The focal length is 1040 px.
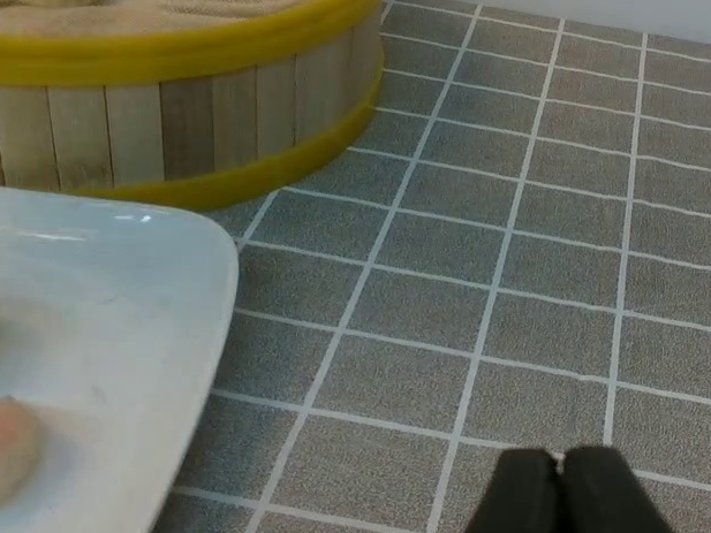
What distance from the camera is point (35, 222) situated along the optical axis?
38.4cm

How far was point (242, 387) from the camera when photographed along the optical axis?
338 millimetres

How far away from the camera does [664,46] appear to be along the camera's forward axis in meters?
0.558

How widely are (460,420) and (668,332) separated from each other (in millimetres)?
87

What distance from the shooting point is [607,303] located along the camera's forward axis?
0.366 m

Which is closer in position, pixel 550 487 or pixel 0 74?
pixel 550 487

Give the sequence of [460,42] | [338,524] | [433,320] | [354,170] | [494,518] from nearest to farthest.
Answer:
[494,518] < [338,524] < [433,320] < [354,170] < [460,42]

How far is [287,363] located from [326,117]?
13.4 cm

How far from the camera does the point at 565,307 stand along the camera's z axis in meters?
0.363

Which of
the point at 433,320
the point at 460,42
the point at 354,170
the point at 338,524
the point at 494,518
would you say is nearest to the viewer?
the point at 494,518

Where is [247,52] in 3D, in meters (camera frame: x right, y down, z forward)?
(-0.039, -0.079, 0.397)

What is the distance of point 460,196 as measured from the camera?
42.5 centimetres

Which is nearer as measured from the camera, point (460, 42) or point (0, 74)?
point (0, 74)

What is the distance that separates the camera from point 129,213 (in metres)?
0.377

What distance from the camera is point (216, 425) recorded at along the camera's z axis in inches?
12.78

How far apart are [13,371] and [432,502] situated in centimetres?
13.4

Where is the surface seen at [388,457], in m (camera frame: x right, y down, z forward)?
(0.010, 0.056, 0.308)

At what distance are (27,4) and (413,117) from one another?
0.581 feet

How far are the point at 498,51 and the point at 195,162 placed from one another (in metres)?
0.202

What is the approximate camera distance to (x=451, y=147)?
459 mm

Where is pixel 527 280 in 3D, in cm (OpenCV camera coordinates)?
(6.2, 0.5, 37.8)

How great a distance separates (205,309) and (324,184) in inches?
4.59
